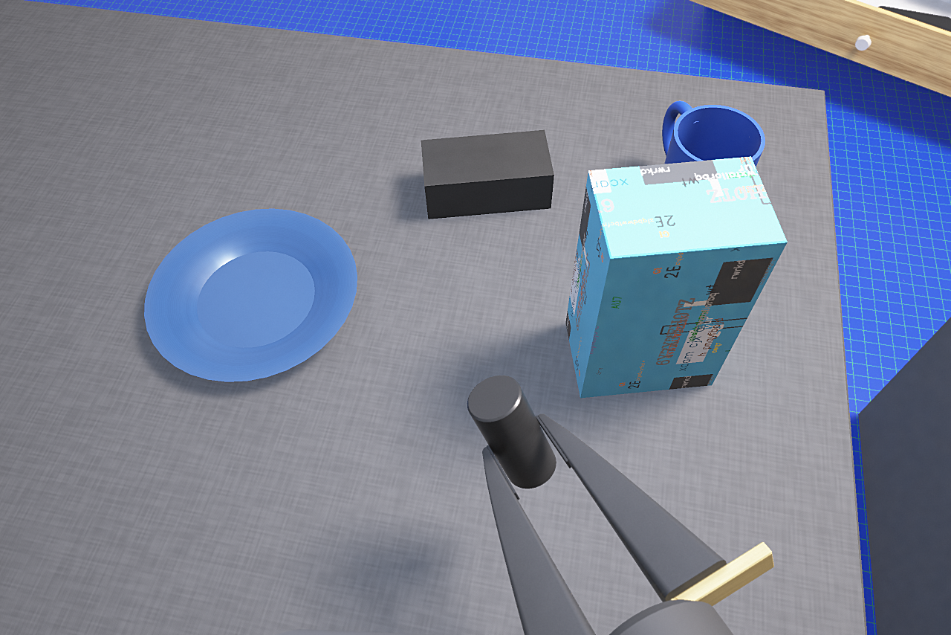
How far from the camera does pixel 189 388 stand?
548mm

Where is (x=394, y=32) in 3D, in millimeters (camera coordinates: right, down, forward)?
(-199, -697, 1794)

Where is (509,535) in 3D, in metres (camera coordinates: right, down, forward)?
(0.016, 0.102, 0.343)

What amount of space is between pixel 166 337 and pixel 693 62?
149.8cm

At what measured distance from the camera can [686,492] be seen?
496 millimetres

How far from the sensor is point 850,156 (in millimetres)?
1532

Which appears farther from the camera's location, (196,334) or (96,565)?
(196,334)

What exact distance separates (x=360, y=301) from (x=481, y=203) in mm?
134

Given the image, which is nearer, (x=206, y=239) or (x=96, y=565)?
(x=96, y=565)

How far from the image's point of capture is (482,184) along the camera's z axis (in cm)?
60.4

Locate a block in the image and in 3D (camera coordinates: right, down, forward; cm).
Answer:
(487,174), at (1.0, -11.8, 60.5)

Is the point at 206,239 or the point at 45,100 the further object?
the point at 45,100

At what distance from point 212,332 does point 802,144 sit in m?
0.543

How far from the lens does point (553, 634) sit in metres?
0.299

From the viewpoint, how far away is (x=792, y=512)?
0.487 metres

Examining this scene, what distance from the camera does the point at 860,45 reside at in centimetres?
143.3

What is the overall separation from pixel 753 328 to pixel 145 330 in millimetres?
476

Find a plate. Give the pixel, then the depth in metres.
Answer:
(250, 295), 0.589 metres

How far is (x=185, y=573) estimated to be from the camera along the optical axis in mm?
474
